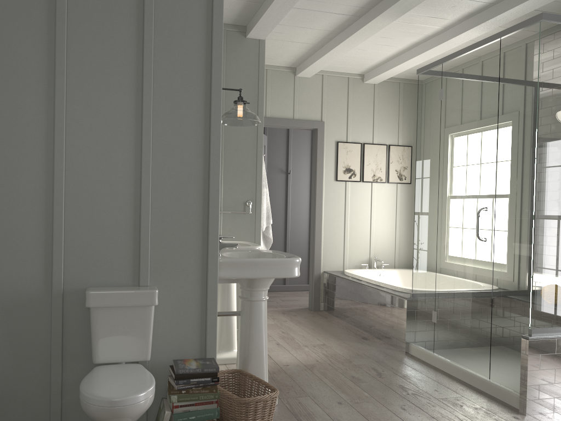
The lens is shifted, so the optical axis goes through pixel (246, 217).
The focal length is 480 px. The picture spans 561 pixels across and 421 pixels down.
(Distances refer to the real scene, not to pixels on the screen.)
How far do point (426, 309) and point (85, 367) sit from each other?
2682mm

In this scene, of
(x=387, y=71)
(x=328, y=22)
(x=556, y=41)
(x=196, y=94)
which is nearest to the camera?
(x=196, y=94)

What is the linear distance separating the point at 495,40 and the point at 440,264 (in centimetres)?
161

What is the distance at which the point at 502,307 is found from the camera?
10.2 ft

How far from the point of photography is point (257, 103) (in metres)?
4.34

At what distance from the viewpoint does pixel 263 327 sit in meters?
2.92

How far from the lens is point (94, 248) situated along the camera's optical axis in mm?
2325

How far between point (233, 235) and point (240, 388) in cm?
169

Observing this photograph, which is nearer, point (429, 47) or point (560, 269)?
point (560, 269)

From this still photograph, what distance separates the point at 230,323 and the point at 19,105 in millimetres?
2180

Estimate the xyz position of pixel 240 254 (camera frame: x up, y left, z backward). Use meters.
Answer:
(-0.24, 0.04, -3.17)

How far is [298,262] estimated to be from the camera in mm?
2777

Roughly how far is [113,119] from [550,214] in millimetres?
2564

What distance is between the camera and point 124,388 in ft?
6.44

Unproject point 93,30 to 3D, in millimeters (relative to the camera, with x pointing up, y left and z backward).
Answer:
(890, 726, -2299)

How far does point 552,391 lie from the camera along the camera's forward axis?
2882mm

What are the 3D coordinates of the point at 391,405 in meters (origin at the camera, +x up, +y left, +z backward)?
(-1.14, -0.88, -2.94)

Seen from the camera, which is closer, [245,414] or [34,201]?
[34,201]

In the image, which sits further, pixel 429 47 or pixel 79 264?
pixel 429 47

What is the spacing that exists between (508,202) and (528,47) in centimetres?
94

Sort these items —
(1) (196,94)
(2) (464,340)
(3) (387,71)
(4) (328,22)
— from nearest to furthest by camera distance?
1. (1) (196,94)
2. (2) (464,340)
3. (4) (328,22)
4. (3) (387,71)

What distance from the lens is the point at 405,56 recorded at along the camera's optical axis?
4888mm

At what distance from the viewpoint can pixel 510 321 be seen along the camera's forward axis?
9.94 feet
